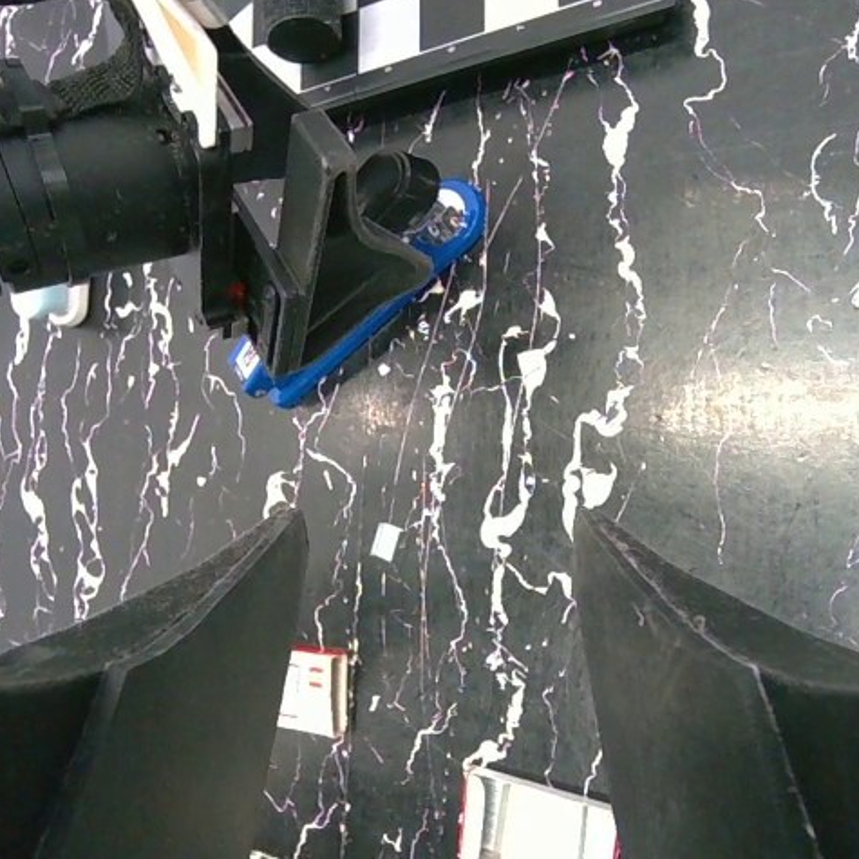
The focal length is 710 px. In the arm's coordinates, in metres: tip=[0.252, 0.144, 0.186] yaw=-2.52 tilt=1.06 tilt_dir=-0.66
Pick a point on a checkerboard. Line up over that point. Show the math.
Checkerboard: at (409, 37)
Spot straight below the gripper: (629, 524)
Error right in the picture ≈ -0.093 m
Error up in the picture ≈ 0.239 m
Picture right, in the arm's axes = (cos(yaw), sin(yaw)) = (cos(-2.52), sin(-2.52)) = (-0.813, -0.582)
Picture up, in the arm's axes = (-sin(yaw), cos(yaw)) = (0.582, -0.813)
Move = error right * picture right + error up * picture up = -0.093 * (-0.813, -0.582) + 0.239 * (0.582, -0.813) = (0.215, -0.140) m
Target = tip + move = (0.252, 0.144) + (0.215, -0.140) = (0.467, 0.004) m
Distance to move = sqrt(0.215^2 + (-0.140)^2) = 0.257 m
Lined up to begin with (within 0.02 m)? 0.257 >= 0.02, so no
